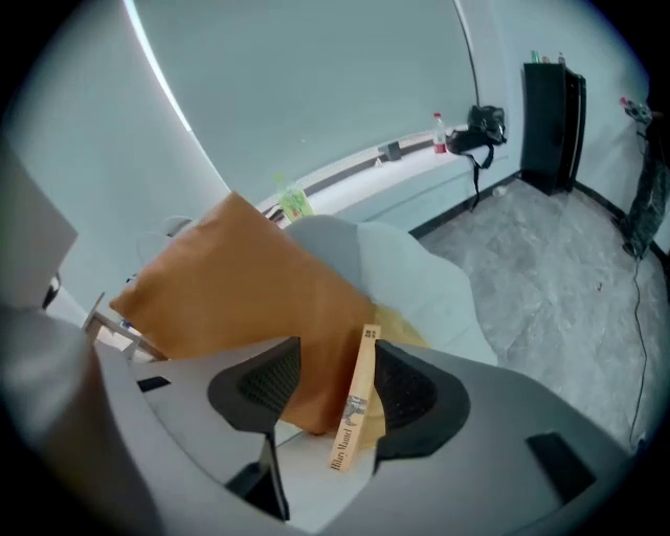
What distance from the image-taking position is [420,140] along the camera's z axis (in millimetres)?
737

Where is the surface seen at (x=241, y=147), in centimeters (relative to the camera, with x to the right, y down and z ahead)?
(-36.7, -45.0, 46.7)

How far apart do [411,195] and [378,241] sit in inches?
13.99

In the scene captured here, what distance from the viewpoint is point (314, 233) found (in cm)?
48.6

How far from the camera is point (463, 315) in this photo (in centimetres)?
34.9

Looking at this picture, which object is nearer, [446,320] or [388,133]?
[446,320]

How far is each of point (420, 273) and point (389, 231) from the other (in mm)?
160

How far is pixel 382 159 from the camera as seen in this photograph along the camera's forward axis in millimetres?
760

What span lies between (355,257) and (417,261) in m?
0.188

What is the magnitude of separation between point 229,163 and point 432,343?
894 millimetres

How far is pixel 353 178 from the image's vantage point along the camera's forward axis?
763mm

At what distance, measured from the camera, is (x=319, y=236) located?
48.5 cm

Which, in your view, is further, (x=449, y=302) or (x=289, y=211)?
(x=289, y=211)

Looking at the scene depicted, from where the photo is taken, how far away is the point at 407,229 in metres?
0.774

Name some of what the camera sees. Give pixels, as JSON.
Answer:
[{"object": "book", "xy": [355, 404]}]

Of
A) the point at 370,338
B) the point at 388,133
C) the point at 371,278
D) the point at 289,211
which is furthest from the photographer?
the point at 388,133

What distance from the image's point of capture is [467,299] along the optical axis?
0.363 metres

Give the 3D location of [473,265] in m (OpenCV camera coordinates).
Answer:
(0.649, 0.001, 0.624)
